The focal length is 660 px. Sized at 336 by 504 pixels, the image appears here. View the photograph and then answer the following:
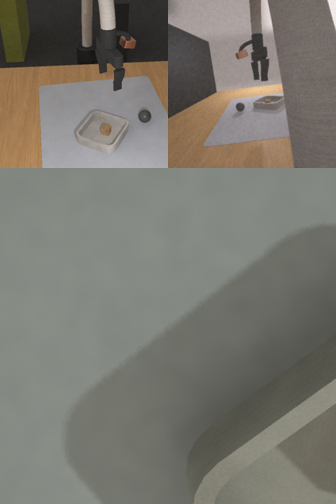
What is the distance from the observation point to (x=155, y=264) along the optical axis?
0.726 ft

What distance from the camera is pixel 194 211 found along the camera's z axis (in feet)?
0.713

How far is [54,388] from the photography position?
0.759ft

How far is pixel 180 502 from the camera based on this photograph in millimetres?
245

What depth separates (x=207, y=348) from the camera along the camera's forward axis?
0.230 m

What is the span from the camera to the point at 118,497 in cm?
24.4

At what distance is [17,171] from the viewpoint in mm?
211

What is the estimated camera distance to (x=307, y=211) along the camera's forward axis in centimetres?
21.9

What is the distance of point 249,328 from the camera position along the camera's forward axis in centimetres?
22.9
